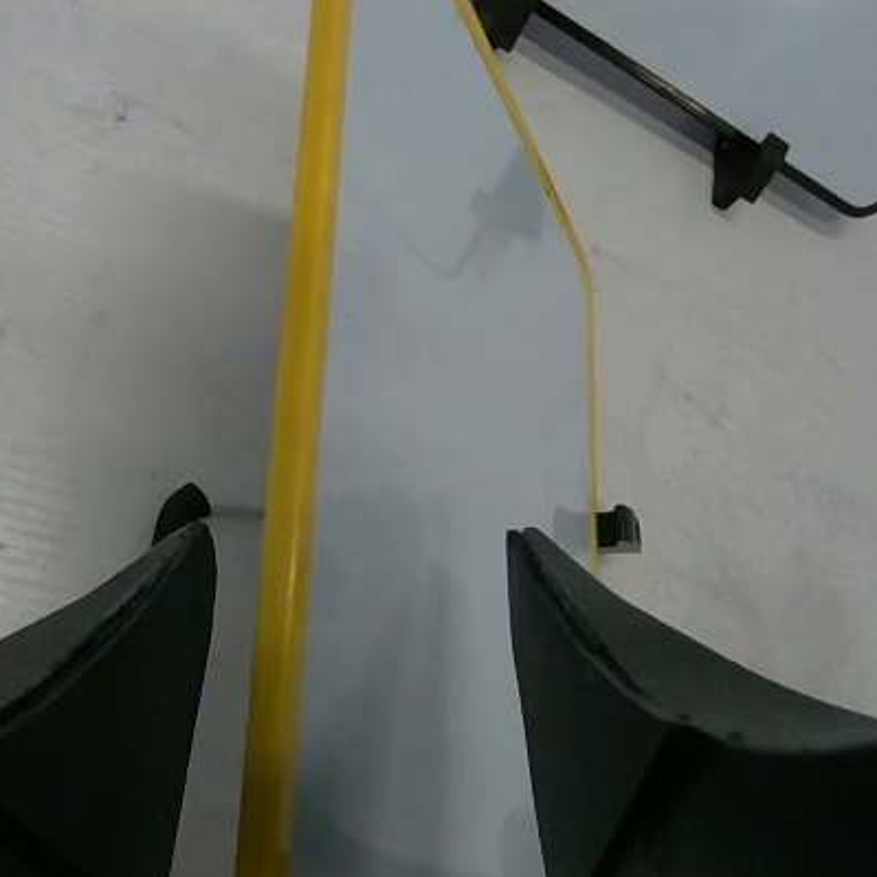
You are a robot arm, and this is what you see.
The gripper's remaining advance to be level with the whiteboard seen at <834, 27> is 32 centimeters.
